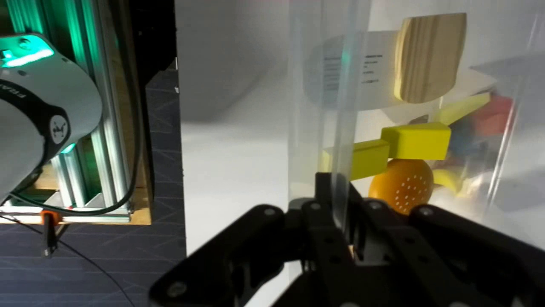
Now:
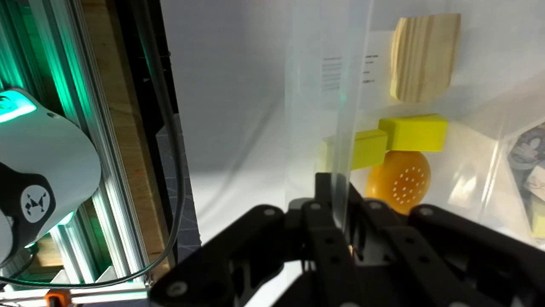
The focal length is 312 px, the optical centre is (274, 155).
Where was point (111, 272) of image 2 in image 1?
[100, 198]
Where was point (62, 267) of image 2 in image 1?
[57, 190]
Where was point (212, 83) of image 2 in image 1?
[207, 54]
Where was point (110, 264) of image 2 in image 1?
[100, 191]
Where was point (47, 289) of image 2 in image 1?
[42, 207]
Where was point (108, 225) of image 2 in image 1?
[102, 158]
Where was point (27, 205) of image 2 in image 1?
[54, 130]
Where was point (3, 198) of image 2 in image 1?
[38, 122]
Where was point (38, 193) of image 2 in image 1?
[61, 122]
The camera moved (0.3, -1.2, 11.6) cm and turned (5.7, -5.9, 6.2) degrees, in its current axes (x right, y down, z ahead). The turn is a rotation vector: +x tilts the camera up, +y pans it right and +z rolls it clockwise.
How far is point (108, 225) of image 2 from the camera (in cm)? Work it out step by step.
Match in image 1: (102, 158)
Lens distortion: small
Corrected for the turn = (102, 158) rotated by (-5.7, 5.9, -6.2) degrees = (143, 204)
Disparity in x = 143 - 108 = 35 px
Pixels from centre = 143 - 274 = -131 px
Depth = (focal length · move right - pixels from centre · move ahead) / disparity = (312 · 0.3 - (-131) · 11.6) / 35 = (93.6 - (-1519.6)) / 35 = 1613.2 / 35 = 46.1 cm
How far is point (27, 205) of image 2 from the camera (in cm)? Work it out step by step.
Match in image 1: (54, 130)
Lens distortion: small
Corrected for the turn = (54, 130) rotated by (-5.7, 5.9, -6.2) degrees = (99, 182)
Disparity in x = 99 - 27 = 72 px
Pixels from centre = 99 - 274 = -175 px
Depth = (focal length · move right - pixels from centre · move ahead) / disparity = (312 · 0.3 - (-175) · 11.6) / 72 = (93.6 - (-2030)) / 72 = 2123.6 / 72 = 29.5 cm
